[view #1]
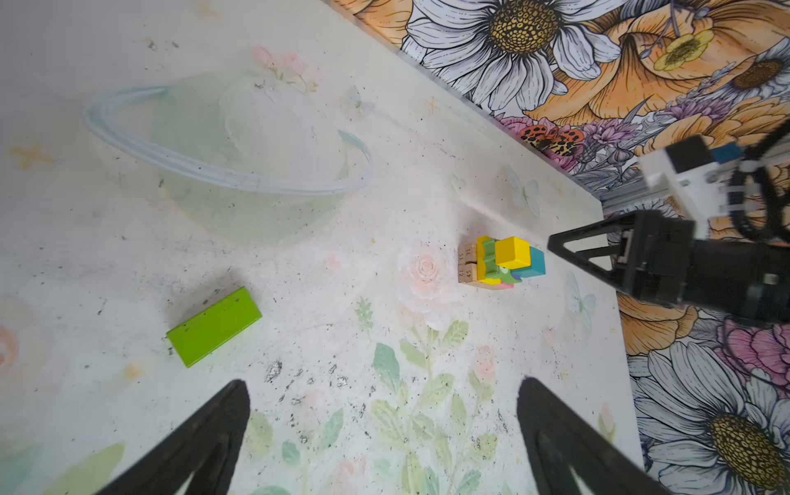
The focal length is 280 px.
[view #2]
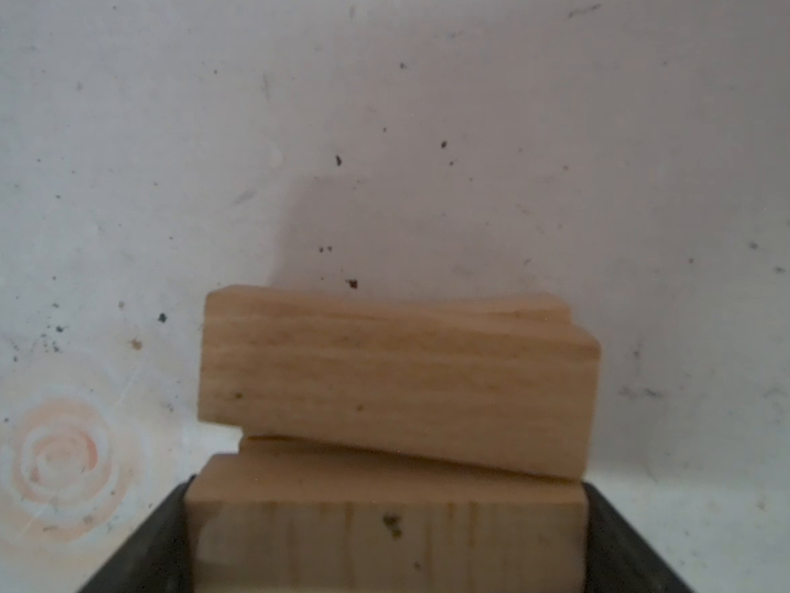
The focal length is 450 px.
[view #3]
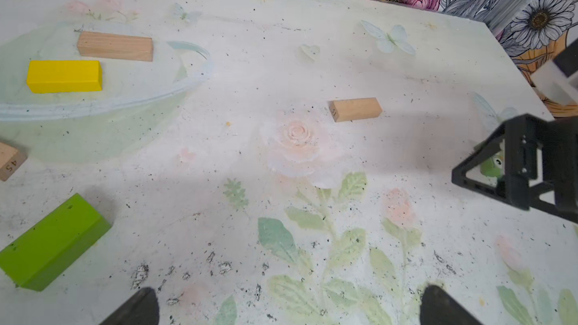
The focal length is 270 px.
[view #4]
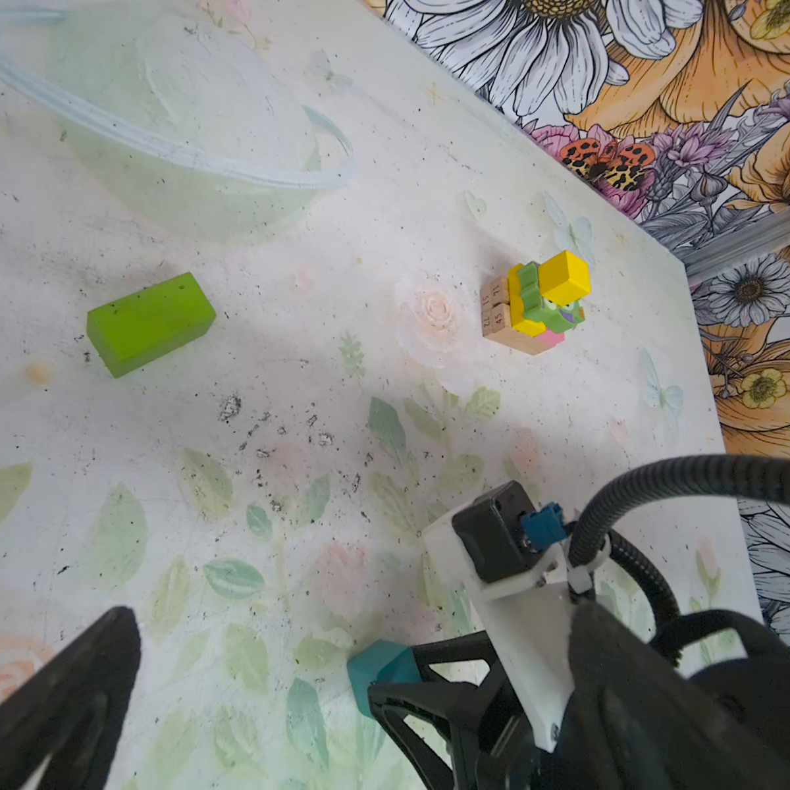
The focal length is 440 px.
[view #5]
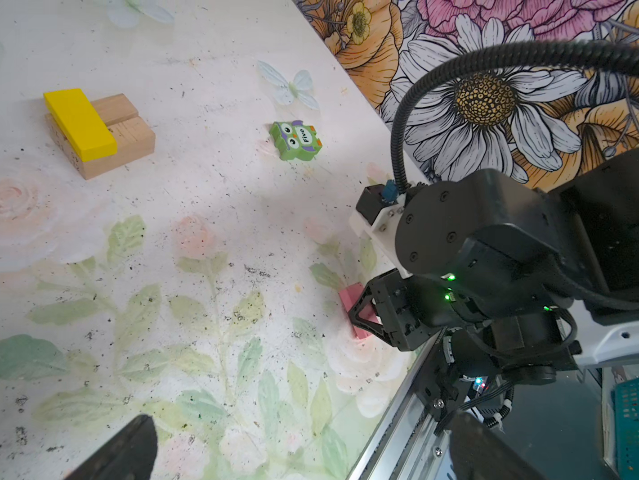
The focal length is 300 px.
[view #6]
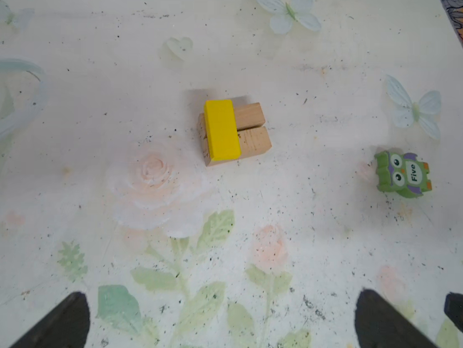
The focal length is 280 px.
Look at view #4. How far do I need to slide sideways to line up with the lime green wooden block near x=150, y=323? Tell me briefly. Should be 11.1 cm to the left.
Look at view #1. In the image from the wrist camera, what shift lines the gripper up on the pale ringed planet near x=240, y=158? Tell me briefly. Move 14.8 cm to the left and 2.7 cm up.
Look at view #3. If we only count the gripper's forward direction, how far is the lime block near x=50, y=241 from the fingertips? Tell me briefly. The lime block near x=50, y=241 is 9.1 cm ahead.
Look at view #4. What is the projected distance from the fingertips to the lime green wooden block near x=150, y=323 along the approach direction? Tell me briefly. It's 17.1 cm.
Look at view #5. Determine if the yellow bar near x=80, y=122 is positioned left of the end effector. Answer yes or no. Yes.
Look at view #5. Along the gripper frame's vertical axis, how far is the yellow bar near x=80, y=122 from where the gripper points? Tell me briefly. Around 6.9 cm up, I think.
